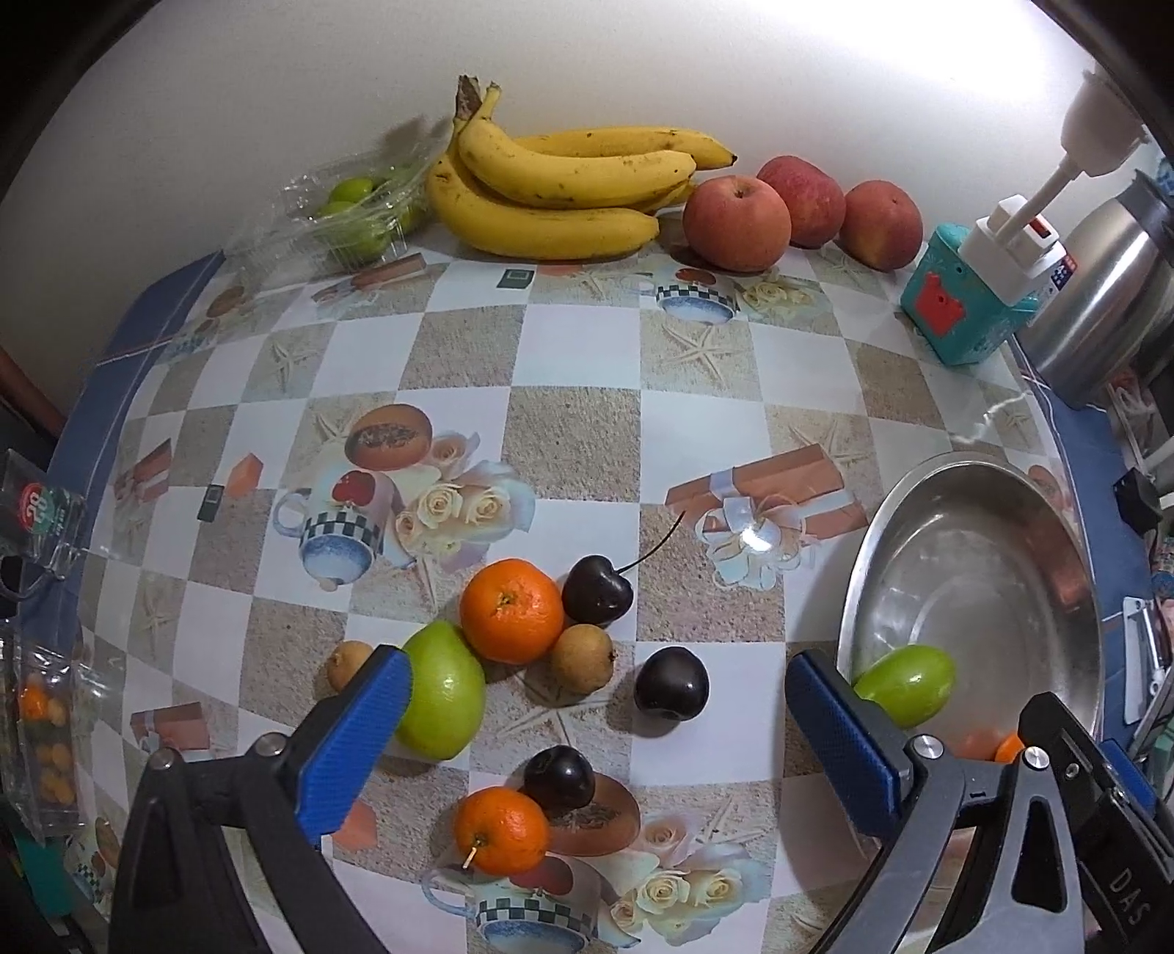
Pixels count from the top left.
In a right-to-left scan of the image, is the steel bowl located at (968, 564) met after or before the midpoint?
before

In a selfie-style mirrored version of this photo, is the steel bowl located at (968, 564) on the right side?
no

